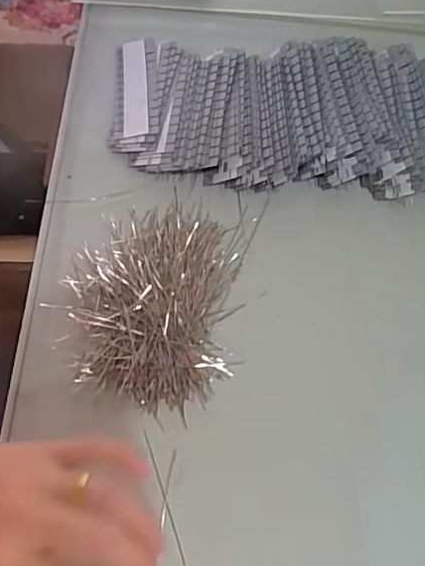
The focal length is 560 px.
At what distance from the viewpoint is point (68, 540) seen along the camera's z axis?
28.4 cm

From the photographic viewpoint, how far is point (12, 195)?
2.480ft

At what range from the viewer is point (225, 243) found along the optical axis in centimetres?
43.5

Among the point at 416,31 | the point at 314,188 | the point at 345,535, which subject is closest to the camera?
the point at 345,535

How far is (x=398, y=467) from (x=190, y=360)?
0.526ft

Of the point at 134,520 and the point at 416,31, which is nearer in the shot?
the point at 134,520

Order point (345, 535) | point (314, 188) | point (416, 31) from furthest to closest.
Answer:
1. point (416, 31)
2. point (314, 188)
3. point (345, 535)

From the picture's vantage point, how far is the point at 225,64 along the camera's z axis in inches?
19.90

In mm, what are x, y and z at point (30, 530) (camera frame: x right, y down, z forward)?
(-88, 119, 283)

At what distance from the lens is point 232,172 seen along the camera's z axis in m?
0.457

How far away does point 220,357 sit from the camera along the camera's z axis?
385 mm

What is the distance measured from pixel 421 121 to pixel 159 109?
236 mm

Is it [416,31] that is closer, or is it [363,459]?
[363,459]

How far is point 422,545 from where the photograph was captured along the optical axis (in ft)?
1.190

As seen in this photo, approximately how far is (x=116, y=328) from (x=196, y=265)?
0.075 metres

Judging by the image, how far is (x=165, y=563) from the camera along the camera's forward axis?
14.49 inches

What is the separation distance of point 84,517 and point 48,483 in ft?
0.087

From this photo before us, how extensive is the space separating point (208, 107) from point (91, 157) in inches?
4.31

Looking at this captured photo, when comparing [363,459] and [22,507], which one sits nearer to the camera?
[22,507]

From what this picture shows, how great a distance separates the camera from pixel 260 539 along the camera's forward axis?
37.8 cm

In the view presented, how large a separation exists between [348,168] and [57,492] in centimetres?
33.0

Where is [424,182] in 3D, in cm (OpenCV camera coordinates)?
(18.2, -8.7, 46.4)

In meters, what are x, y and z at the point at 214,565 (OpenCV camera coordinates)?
(0.002, 0.182, 0.373)
